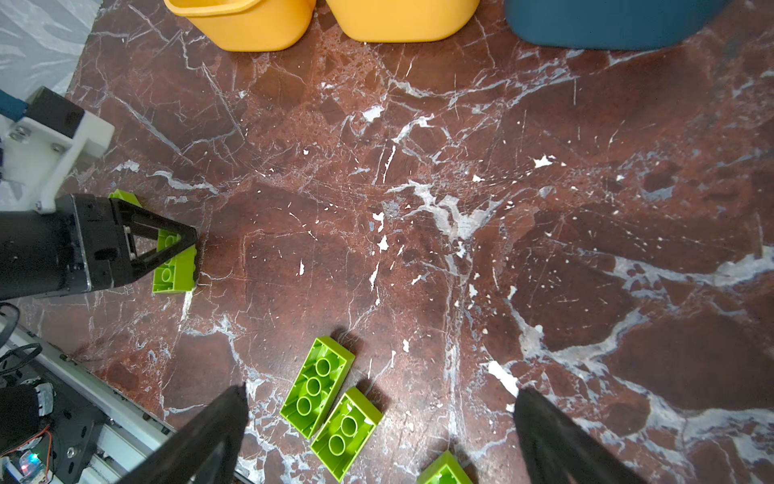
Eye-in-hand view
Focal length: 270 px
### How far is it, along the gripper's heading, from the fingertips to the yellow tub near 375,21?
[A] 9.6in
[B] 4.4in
A

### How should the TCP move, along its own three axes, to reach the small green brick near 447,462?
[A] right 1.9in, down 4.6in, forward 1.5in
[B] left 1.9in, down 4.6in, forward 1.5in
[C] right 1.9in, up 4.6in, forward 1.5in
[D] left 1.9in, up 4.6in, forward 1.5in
A

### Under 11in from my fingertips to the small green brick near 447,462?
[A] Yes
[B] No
A

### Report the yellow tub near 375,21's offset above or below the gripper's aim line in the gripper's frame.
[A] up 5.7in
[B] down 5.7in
A

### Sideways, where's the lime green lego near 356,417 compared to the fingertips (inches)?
left 0.5in

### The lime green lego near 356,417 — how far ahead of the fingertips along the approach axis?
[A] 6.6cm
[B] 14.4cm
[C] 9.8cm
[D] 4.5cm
A

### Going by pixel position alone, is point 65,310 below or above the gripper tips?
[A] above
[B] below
A

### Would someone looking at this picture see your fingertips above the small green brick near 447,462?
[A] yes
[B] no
A

